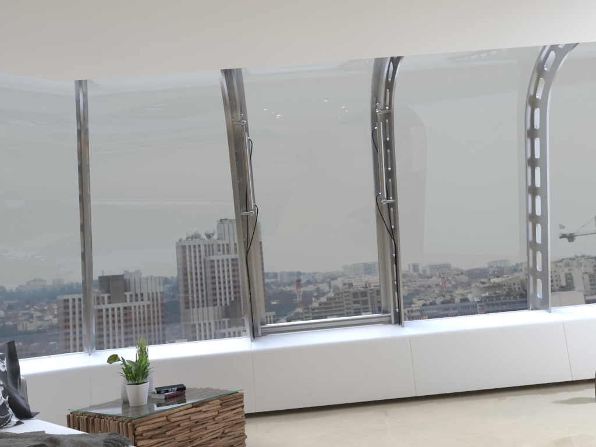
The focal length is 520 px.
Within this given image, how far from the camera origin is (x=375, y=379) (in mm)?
4966

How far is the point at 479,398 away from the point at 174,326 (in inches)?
122

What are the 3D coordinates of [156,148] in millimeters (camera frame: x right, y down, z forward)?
(-1427, -753, 5196)

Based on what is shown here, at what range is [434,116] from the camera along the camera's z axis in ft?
17.3

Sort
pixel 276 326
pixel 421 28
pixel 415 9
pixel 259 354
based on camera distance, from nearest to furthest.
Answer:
pixel 415 9, pixel 421 28, pixel 259 354, pixel 276 326

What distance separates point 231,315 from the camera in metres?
5.47

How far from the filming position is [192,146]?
5.21m

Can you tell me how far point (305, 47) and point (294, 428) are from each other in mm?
3087

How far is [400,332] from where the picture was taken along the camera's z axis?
16.8 ft

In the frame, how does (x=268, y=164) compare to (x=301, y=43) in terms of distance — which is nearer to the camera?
(x=301, y=43)

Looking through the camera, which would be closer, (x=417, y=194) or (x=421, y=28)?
(x=421, y=28)

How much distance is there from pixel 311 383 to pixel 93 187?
2.91 meters

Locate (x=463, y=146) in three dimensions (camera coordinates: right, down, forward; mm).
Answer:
(1718, -794, 5355)

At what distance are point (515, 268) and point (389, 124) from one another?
6.96 ft

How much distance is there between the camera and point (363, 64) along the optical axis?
4860 mm

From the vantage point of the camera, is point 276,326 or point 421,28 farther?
point 276,326

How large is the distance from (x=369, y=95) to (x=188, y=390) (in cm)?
322

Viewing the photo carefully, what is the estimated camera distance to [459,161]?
5.37m

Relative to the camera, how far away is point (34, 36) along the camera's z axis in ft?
11.0

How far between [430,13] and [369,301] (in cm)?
303

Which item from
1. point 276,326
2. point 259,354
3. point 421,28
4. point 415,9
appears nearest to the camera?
point 415,9

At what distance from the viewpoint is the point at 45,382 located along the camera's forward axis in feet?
15.4

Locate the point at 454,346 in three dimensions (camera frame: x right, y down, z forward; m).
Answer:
(1.52, 1.20, 5.04)
